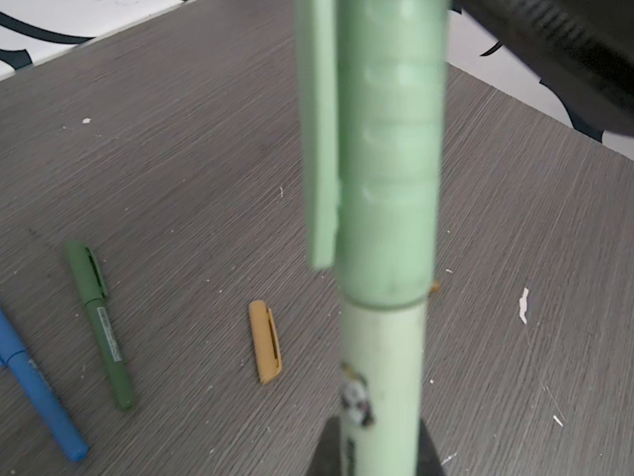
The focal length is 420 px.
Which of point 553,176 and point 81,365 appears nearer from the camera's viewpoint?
point 81,365

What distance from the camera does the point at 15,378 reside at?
1.042ft

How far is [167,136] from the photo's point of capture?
17.77 inches

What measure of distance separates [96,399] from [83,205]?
164 mm

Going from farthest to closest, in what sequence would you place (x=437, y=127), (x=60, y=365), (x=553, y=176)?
1. (x=553, y=176)
2. (x=60, y=365)
3. (x=437, y=127)

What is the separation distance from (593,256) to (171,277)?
15.63 inches

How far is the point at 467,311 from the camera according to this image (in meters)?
0.360

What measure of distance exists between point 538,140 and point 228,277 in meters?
0.397

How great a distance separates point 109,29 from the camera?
1.874ft

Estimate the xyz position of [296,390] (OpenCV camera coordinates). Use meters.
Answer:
(-0.011, 0.101, 0.319)

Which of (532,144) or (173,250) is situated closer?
(173,250)

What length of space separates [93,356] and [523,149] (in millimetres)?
467

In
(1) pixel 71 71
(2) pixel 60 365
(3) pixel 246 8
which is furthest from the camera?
(3) pixel 246 8

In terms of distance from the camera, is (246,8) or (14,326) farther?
(246,8)

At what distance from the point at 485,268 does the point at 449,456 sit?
15.7 cm

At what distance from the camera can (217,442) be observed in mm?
300

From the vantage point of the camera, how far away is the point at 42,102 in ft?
1.529

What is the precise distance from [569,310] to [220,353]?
0.301 m

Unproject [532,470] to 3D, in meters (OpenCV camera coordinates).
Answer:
(0.154, 0.153, 0.296)

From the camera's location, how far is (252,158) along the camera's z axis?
441 mm

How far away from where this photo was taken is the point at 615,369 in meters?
0.337

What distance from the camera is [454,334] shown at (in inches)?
13.73

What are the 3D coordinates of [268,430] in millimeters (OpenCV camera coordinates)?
(-29, 121, 305)
